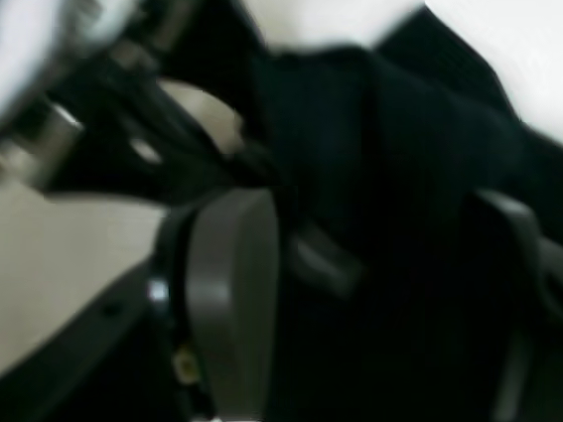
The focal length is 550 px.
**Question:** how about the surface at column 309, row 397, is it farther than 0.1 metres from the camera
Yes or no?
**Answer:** Yes.

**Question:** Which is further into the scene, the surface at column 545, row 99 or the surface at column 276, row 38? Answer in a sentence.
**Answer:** Between the surface at column 545, row 99 and the surface at column 276, row 38, the one lying at greater depth is the surface at column 276, row 38.

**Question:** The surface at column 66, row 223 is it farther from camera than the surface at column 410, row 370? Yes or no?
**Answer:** Yes.

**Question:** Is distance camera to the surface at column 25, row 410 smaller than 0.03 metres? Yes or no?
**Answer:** No.

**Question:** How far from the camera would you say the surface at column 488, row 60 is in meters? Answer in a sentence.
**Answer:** The surface at column 488, row 60 has a depth from the camera of 0.273 metres.

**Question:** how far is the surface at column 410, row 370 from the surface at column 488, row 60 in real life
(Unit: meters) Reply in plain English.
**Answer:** Straight-line distance, the surface at column 488, row 60 to the surface at column 410, row 370: 0.162 metres.

